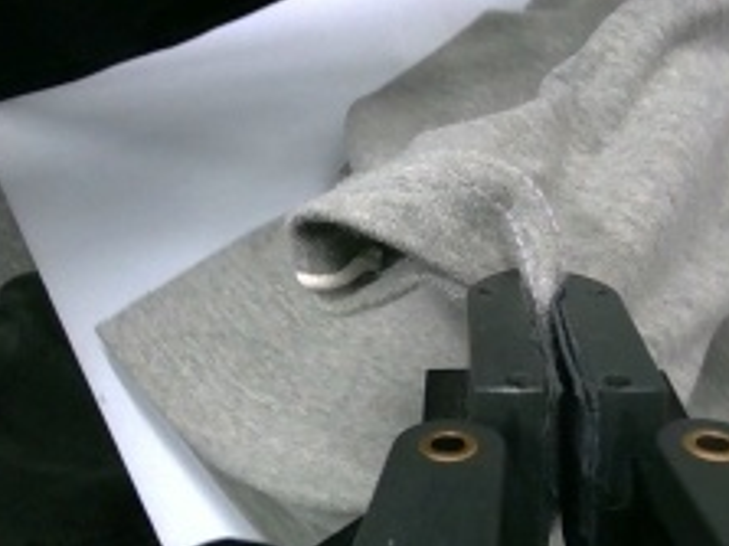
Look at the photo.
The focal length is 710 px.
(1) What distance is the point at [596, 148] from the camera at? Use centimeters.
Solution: It's 17 cm away.
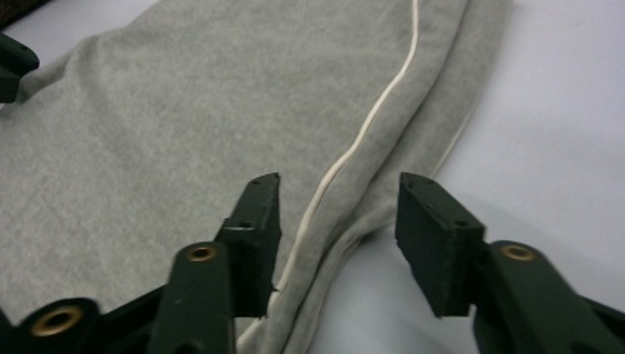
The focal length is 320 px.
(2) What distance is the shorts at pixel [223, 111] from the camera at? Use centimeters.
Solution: It's 18 cm away.
